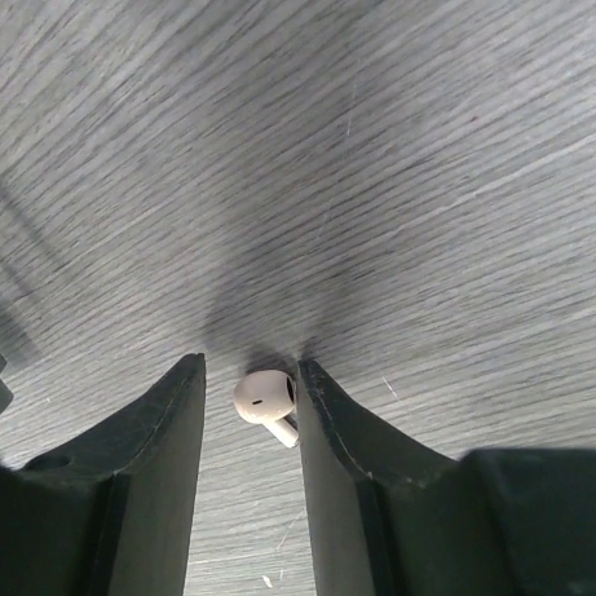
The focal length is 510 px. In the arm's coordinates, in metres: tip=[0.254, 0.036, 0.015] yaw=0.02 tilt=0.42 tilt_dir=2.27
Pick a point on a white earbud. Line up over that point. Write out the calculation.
White earbud: pixel (263, 393)
Where the gripper would land: (252, 361)
Gap right in the picture ≈ 0.005 m
Gap up in the picture ≈ -0.006 m
Picture right, in the arm's axes = (cos(yaw), sin(yaw)) = (cos(0.02), sin(0.02)) = (1.000, 0.020)
Picture up, in the arm's axes = (-sin(yaw), cos(yaw)) = (-0.020, 1.000)
Move = gap right * picture right + gap up * picture up = 0.005 * (1.000, 0.020) + (-0.006) * (-0.020, 1.000) = (0.005, -0.006) m
New position = tip + move = (0.254, 0.036) + (0.005, -0.006) = (0.259, 0.030) m
Length of the move = sqrt(0.005^2 + (-0.006)^2) = 0.008 m
Lined up before the move (within 0.02 m)? 0.008 < 0.02, so yes
